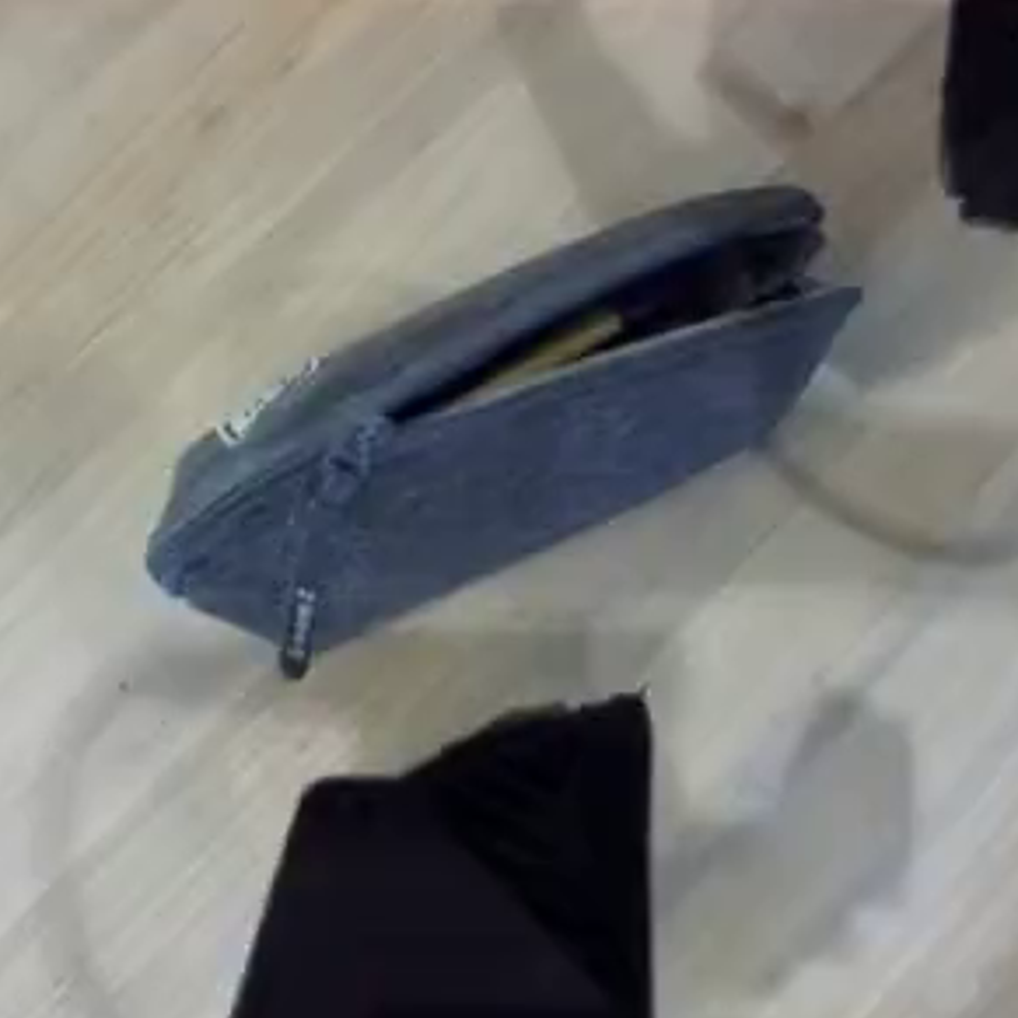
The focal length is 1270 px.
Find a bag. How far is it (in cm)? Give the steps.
Position in the image: (568, 390)
Edge pixels: (167, 589), (810, 264)
Size in the image = √((810 − 167)² + (589 − 264)²) = 720 px
Real size ≈ 22.3 cm
Depth = focal length × real size ÷ size in the image = 1270 × 22.3 ÷ 720 = 39.3 cm
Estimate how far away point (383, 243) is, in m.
0.442
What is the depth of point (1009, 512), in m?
0.475
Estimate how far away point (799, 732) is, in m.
0.455
